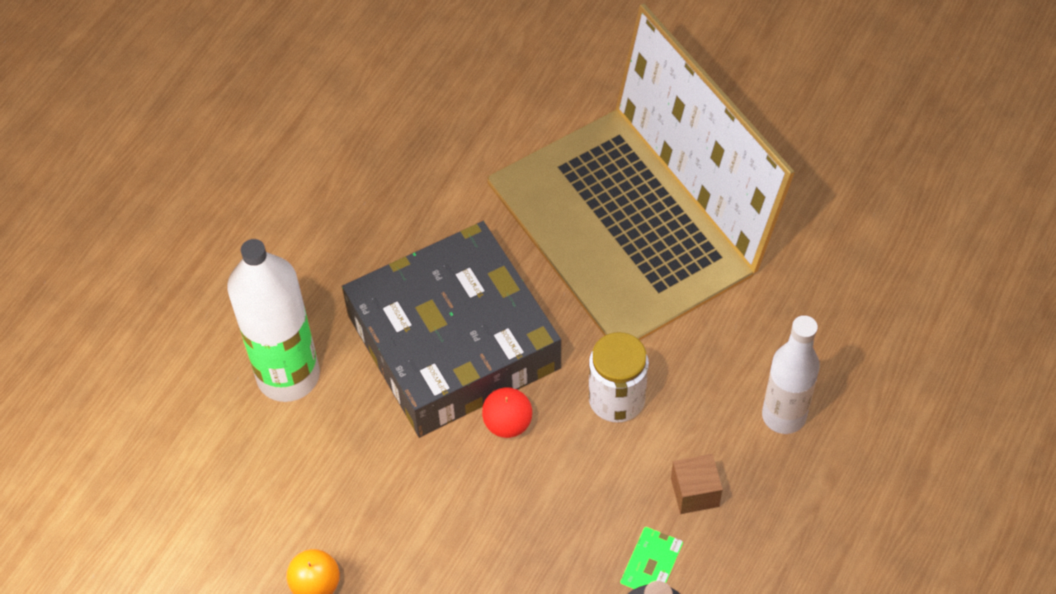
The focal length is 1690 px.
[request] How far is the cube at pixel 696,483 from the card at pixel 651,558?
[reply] 0.11 metres
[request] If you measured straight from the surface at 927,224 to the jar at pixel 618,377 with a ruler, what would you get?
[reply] 0.57 metres
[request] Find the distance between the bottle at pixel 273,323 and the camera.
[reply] 2.14 metres
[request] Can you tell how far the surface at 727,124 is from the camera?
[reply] 2.31 metres
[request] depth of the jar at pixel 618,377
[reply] 2.18 metres
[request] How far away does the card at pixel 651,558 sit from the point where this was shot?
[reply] 2.18 metres
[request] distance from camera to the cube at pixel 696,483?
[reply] 2.18 metres
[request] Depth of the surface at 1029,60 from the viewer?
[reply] 2.61 metres
